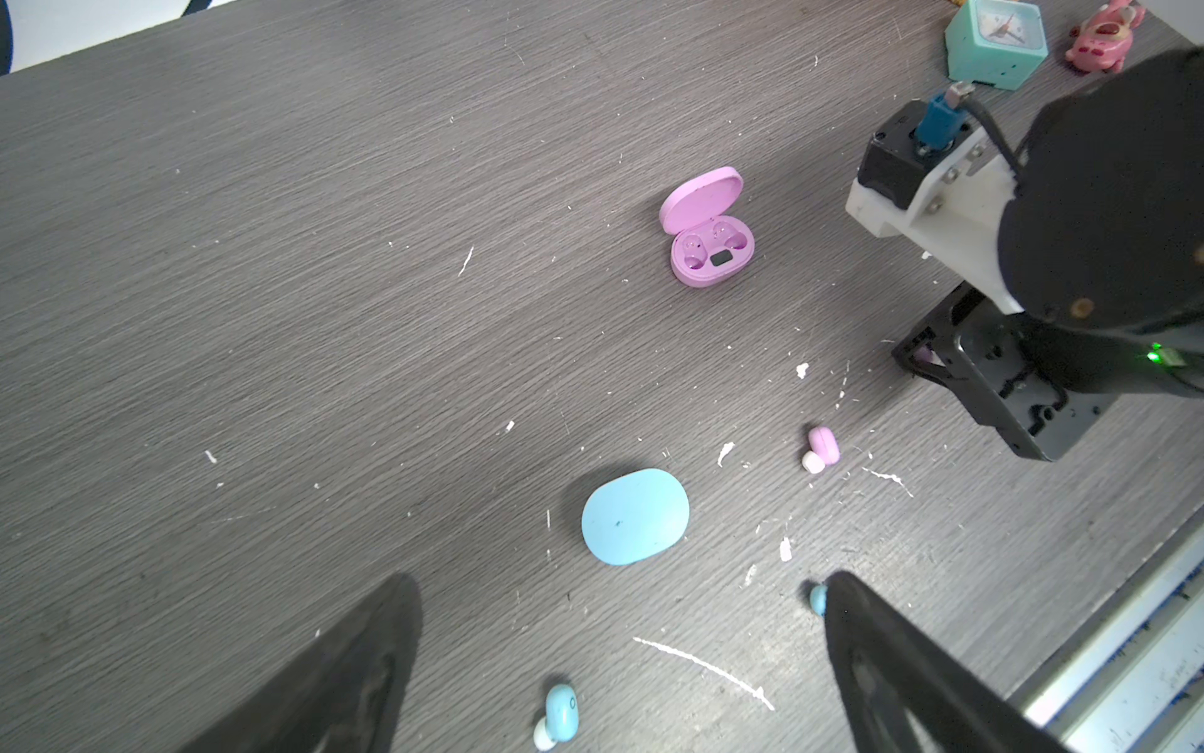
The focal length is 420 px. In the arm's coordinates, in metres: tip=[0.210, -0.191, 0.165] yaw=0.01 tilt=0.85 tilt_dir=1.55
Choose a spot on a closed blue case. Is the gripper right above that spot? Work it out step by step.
Closed blue case: at (634, 516)
Going straight down, the gripper lands at: (606, 566)
Offset right in the image ~ 0.014 m
Offset up in the image ~ 0.024 m
Image right, in the arm's axes = (cos(yaw), sin(yaw)) = (cos(0.01), sin(0.01)) = (1.000, 0.010)
Image up, in the arm's axes = (-sin(yaw), cos(yaw)) = (-0.010, 1.000)
Move = offset right * image right + offset up * image up = 0.014 * (1.000, 0.010) + 0.024 * (-0.010, 1.000) = (0.014, 0.024) m
Target = tip + move = (0.210, -0.191) + (0.014, 0.024) = (0.224, -0.167) m
Distance to move = sqrt(0.014**2 + 0.024**2) = 0.028 m
Lined up (within 0.02 m)? 0.028 >= 0.02, so no
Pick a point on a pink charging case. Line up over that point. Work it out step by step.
Pink charging case: at (710, 249)
Going straight down, the gripper lands at: (606, 566)
Offset right in the image ~ 0.069 m
Offset up in the image ~ 0.182 m
Image right, in the arm's axes = (cos(yaw), sin(yaw)) = (cos(0.01), sin(0.01)) = (1.000, 0.010)
Image up, in the arm's axes = (-sin(yaw), cos(yaw)) = (-0.010, 1.000)
Move = offset right * image right + offset up * image up = 0.069 * (1.000, 0.010) + 0.182 * (-0.010, 1.000) = (0.067, 0.183) m
Target = tip + move = (0.210, -0.191) + (0.067, 0.183) = (0.277, -0.008) m
Distance to move = sqrt(0.067**2 + 0.183**2) = 0.195 m
Lined up already (within 0.02 m)? 0.195 >= 0.02, so no
